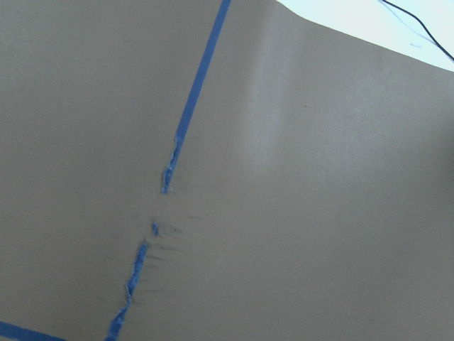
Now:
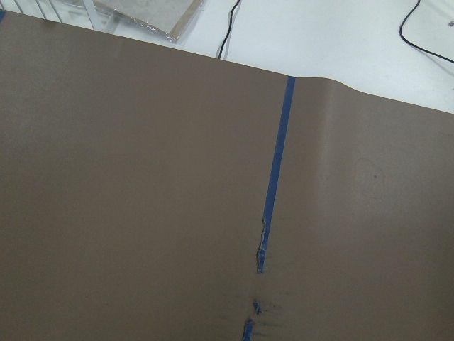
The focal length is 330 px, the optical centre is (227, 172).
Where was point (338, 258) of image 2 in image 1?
[254, 185]
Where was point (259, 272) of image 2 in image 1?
[162, 192]
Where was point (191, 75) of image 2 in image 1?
out of view
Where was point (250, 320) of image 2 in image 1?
[145, 241]
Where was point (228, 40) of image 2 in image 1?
out of view
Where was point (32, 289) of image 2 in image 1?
out of view
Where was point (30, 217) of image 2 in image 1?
out of view
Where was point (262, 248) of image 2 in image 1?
[169, 167]
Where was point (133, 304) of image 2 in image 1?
[8, 215]
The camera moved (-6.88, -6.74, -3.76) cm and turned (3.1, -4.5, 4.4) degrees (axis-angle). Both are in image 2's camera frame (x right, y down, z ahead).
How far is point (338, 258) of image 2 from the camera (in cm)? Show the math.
Same point in image 1: (254, 185)
Lens distortion: small
Without the rotation = (254, 185) rotated by (-3.1, 4.5, -4.4) degrees = (282, 200)
Shift in y = 200 - 258 = -58 px
Pixels from centre = 200 - 172 = 28 px
Depth = (focal length * move down - pixels from centre * move ahead) / shift = (330 * (-6.74) - 28 * (-3.76)) / (-58) = (-2224.2 - (-105.28)) / (-58) = -2118.92 / (-58) = 36.5 cm
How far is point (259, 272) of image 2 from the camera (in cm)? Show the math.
Same point in image 1: (162, 192)
Lens distortion: small
Without the rotation = (162, 192) rotated by (-3.1, 4.5, -4.4) degrees = (191, 214)
Shift in x = 191 - 259 = -68 px
Pixels from centre = 191 - 227 = -36 px
Depth = (focal length * move right - pixels from centre * move ahead) / shift = (330 * (-6.88) - (-36) * (-3.76)) / (-68) = (-2270.4 - 135.36) / (-68) = -2405.76 / (-68) = 35.4 cm
